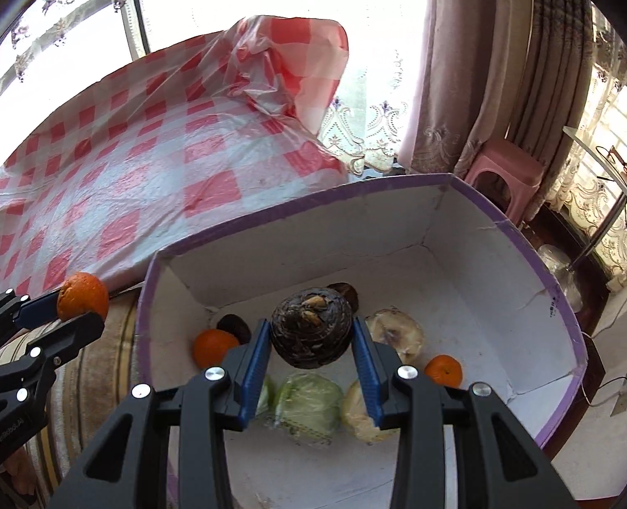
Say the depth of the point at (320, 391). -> 18.8 centimetres
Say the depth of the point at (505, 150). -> 74.3 centimetres
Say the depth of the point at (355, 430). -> 16.1 centimetres
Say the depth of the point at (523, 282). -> 18.2 centimetres
